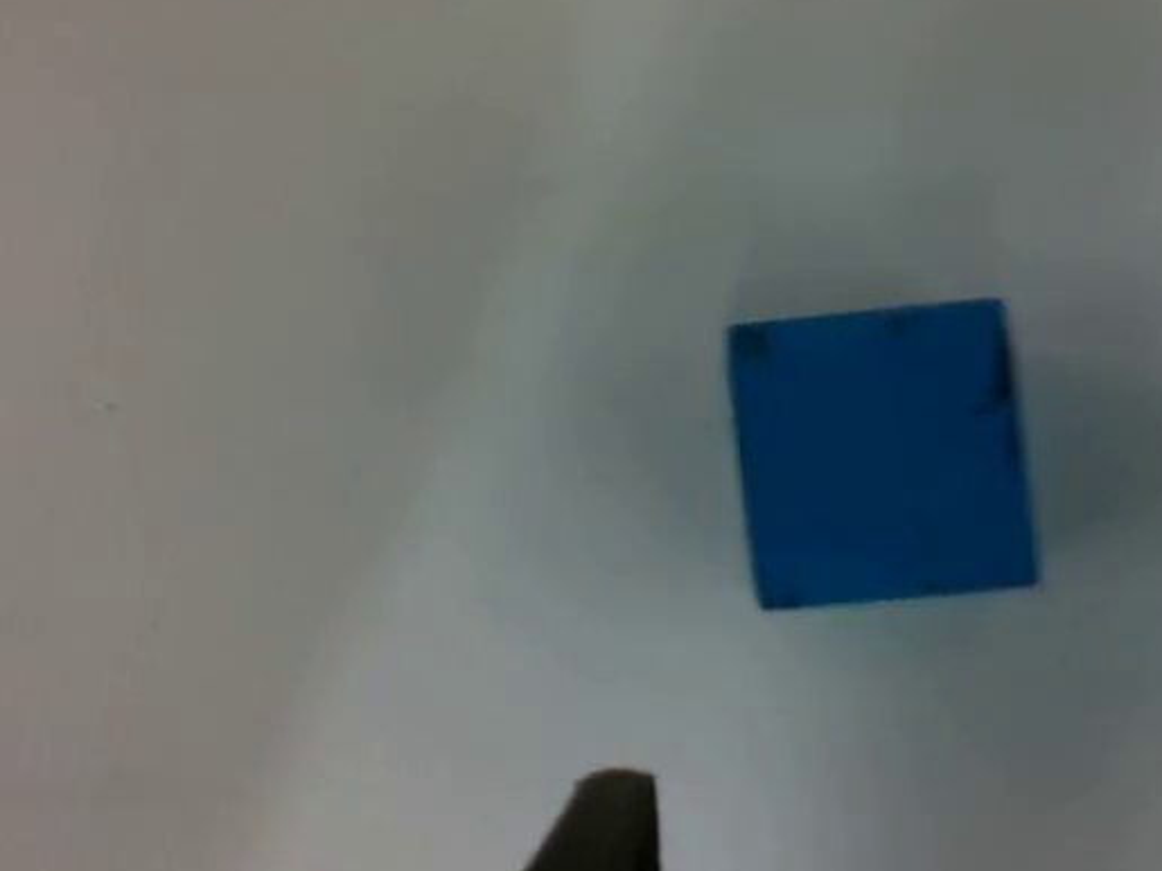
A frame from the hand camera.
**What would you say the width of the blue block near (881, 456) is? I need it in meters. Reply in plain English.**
The true width of the blue block near (881, 456) is 0.048 m.

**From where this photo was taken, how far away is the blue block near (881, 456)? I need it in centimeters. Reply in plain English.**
The estimated depth of the blue block near (881, 456) from the camera is 23.2 cm.

